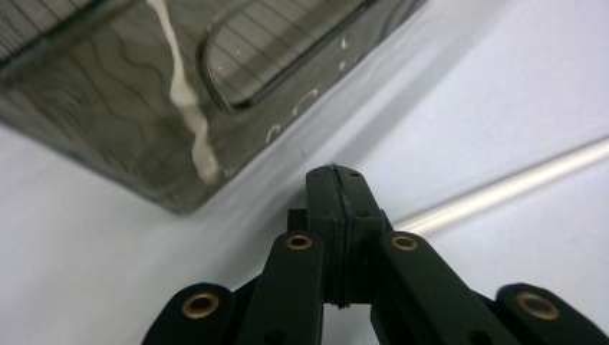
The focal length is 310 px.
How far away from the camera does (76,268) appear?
0.379 feet

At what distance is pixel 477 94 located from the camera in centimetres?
12.8

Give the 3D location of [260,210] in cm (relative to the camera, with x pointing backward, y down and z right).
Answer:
(-11.8, 1.4, -1.7)

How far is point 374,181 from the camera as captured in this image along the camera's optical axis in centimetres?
11.9

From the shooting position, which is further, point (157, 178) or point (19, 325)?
point (19, 325)

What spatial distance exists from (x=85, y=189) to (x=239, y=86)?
87 mm

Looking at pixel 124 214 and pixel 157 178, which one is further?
pixel 124 214

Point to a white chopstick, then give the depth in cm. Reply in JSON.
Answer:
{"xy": [503, 190], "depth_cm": 11.5}

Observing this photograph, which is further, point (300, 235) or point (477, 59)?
point (477, 59)

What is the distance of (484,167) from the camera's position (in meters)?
0.12

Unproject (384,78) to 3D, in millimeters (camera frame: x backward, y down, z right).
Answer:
(-134, -41, 34)

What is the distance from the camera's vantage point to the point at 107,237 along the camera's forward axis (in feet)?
0.39

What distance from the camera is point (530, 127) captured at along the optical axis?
122 mm

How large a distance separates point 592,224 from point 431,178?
56 mm

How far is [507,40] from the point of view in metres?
0.14

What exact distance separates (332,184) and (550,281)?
0.08 meters

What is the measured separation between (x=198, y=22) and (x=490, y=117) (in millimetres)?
115

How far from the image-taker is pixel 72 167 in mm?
130
